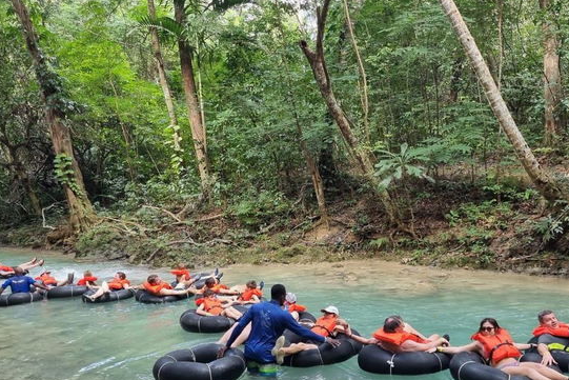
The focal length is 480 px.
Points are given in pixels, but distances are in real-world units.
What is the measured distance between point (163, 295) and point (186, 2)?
11.4 m

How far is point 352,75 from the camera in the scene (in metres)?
13.7

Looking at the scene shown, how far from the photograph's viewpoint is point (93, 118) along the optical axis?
22470mm

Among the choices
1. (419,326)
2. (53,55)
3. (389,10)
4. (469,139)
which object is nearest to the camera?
(419,326)

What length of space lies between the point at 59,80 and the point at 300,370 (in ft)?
51.9

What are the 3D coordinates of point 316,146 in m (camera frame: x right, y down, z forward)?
(1.01, -1.33, 15.14)

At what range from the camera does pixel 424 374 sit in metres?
5.88

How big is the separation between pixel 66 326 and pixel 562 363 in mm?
8563

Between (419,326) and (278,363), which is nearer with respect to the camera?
(278,363)

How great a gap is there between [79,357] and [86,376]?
0.97 m

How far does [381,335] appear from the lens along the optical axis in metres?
6.19

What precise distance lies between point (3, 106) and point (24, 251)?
19.8 feet

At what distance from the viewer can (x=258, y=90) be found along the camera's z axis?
689 inches

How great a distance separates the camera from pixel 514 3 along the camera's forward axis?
13.1 meters

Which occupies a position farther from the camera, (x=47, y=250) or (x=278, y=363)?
(x=47, y=250)

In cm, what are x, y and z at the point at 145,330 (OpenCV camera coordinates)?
(-252, 257, 903)

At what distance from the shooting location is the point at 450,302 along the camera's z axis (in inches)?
347

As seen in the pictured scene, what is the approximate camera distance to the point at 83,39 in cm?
2066

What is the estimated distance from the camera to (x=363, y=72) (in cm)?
1299

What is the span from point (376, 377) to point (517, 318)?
10.2 feet

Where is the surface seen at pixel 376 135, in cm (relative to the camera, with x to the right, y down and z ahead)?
(285, -169, 1488)

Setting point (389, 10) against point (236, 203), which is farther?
point (236, 203)

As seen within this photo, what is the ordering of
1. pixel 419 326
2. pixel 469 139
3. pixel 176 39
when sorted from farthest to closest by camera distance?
pixel 176 39 → pixel 469 139 → pixel 419 326
